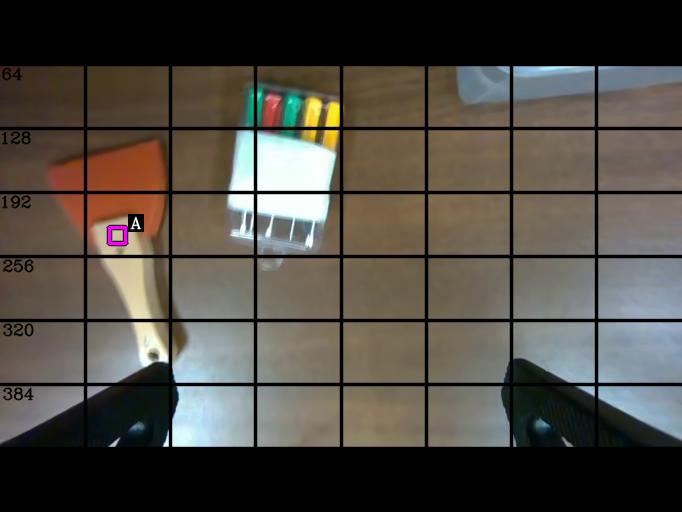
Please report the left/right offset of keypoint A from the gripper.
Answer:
left 17.4 centimetres
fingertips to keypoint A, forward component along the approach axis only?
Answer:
17.6 centimetres
